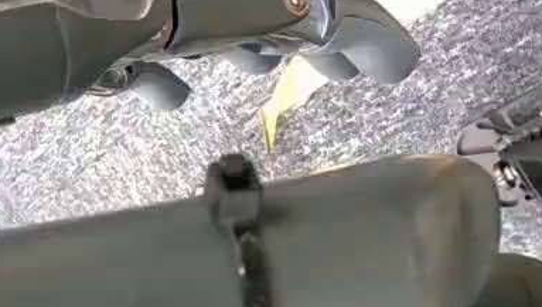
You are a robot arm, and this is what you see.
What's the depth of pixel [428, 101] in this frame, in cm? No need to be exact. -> The camera is 66 cm from pixel [428, 101].
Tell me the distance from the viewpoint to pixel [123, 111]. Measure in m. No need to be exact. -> Roughly 0.87 m.
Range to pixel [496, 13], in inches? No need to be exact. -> Roughly 24 in from the viewpoint.
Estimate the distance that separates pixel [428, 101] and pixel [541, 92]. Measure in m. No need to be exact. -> Around 0.11 m.
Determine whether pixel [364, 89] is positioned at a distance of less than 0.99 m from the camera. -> Yes.
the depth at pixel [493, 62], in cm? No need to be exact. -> I'd say 61 cm.
